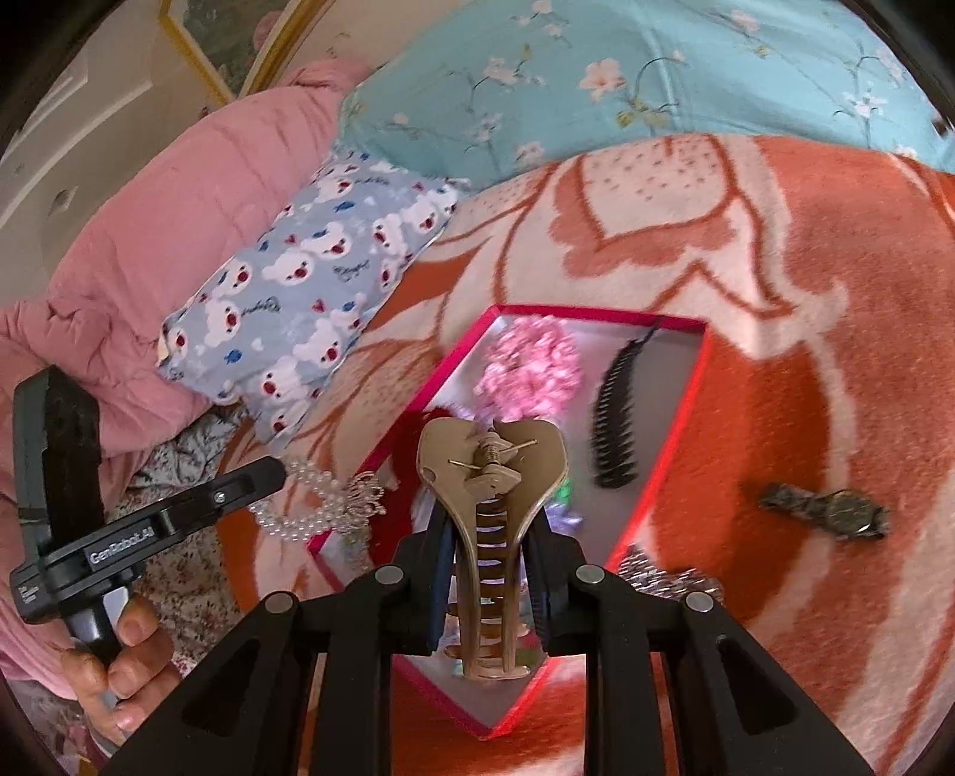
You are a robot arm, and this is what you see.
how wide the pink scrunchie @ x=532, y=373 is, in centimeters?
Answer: 8.2 cm
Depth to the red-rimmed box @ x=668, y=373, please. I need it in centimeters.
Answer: 23.7 cm
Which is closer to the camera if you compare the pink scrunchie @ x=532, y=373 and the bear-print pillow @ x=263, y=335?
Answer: the pink scrunchie
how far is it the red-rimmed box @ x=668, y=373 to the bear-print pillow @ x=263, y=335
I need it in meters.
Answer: 0.486 m
